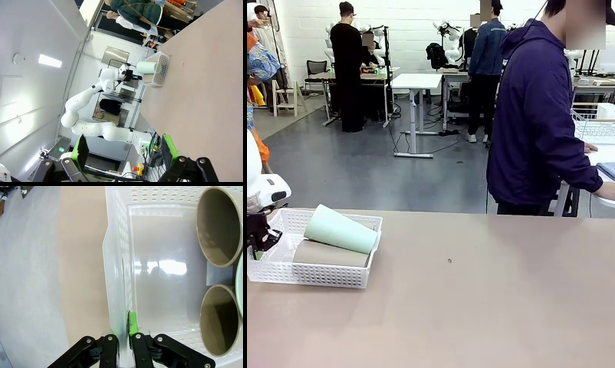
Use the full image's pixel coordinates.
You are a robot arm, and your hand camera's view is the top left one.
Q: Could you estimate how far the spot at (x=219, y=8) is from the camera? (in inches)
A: about 13.5 in
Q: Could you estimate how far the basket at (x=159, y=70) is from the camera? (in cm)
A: about 77.1 cm
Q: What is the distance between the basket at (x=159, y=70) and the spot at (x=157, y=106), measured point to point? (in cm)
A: about 20.7 cm
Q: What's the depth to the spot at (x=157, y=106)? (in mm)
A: about 774 mm
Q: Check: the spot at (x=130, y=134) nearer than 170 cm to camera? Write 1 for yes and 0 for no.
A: 1
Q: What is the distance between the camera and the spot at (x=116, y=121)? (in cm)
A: about 407.4 cm
